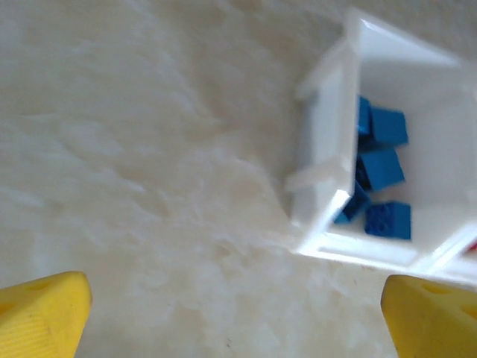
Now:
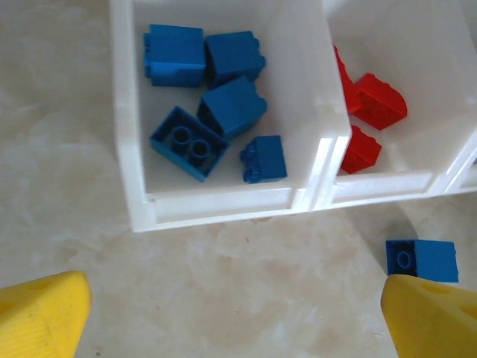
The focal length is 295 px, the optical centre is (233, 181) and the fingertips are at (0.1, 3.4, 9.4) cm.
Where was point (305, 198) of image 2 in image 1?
[424, 263]
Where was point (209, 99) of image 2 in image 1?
[367, 160]
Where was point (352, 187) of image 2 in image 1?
[470, 267]
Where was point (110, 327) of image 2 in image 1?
[241, 325]
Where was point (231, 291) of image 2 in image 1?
[336, 323]
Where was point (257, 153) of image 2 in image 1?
[392, 214]
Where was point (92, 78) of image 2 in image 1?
[265, 110]
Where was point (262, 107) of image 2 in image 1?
[401, 177]
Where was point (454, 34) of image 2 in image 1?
out of view
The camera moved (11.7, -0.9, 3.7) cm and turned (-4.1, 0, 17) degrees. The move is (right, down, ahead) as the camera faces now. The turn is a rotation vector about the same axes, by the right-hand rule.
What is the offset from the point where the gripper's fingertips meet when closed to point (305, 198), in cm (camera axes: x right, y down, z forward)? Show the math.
In image 1: (424, 263)
Lens distortion: small
Corrected for the turn = (424, 263) rotated by (4.1, 0, -17) degrees = (434, 183)
Parallax in x = 434 - 305 = 129 px
Pixels from centre = 434 - 233 = 201 px
Depth = (focal length × move right - pixels from centre × move ahead) / parallax = (295 × 11.7 - 201 × 3.7) / 129 = (3451.5 - 743.7) / 129 = 2707.8 / 129 = 21.0 cm
Right of the camera = (x - centre x) × depth / focal length = (305 - 233) × 21.0 / 295 = 5.1 cm
Down from the camera = (y - centre y) × depth / focal length = (198 - 181) × 21.0 / 295 = 1.2 cm
From the fingertips = (right, down, depth) - fingertips = (5.1, 1.2, 21.0) - (0.1, 3.4, 9.4) = (5.0, -2.2, 11.6) cm
Between the fingers? no
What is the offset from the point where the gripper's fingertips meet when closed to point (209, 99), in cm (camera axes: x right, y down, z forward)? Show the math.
In image 1: (367, 160)
Lens distortion: small
Corrected for the turn = (367, 160) rotated by (4.1, 0, -17) degrees = (353, 100)
Parallax in x = 353 - 209 = 144 px
Pixels from centre = 353 - 233 = 120 px
Depth = (focal length × move right - pixels from centre × move ahead) / parallax = (295 × 11.7 - 120 × 3.7) / 144 = (3451.5 - 444) / 144 = 3007.5 / 144 = 20.9 cm
Right of the camera = (x - centre x) × depth / focal length = (209 - 233) × 20.9 / 295 = -1.7 cm
Down from the camera = (y - centre y) × depth / focal length = (99 - 181) × 20.9 / 295 = -5.8 cm
From the fingertips = (right, down, depth) - fingertips = (-1.7, -5.8, 20.9) - (0.1, 3.4, 9.4) = (-1.8, -9.2, 11.5) cm
Between the fingers? no
